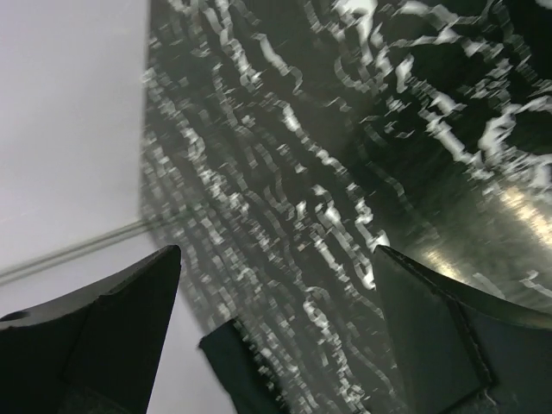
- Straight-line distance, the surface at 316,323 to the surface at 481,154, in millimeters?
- 308 millimeters
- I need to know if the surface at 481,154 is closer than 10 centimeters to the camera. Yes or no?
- no
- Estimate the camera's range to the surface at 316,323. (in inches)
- 17.7 inches
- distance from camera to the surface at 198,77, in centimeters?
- 47.7 centimeters
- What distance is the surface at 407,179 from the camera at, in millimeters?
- 273 millimeters
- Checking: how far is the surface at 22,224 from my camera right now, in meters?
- 0.748 meters
